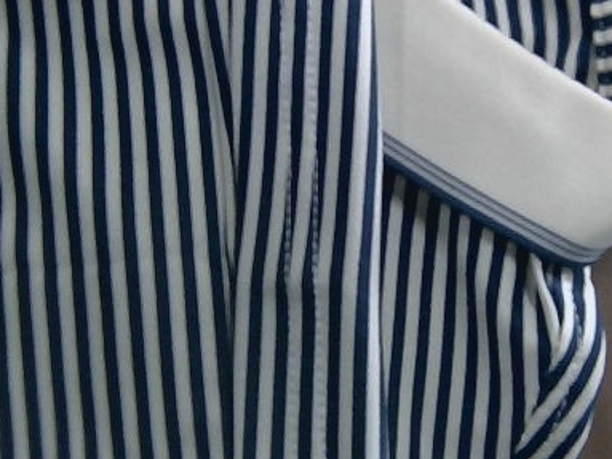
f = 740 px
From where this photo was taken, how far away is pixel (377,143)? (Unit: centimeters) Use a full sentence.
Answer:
Pixel (377,143) appears at a camera distance of 16.7 cm.
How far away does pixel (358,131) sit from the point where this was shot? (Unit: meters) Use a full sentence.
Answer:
In this image, the depth of pixel (358,131) is roughly 0.166 m.
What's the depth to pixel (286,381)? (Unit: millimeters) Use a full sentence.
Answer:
Pixel (286,381) has a depth from the camera of 167 mm.
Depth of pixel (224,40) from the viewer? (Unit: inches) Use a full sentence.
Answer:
The depth of pixel (224,40) is 6.9 in.
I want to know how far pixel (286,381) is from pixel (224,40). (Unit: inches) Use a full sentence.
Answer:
The 3D distance between pixel (286,381) and pixel (224,40) comes to 3.2 in.
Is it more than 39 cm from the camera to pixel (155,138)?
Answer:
no
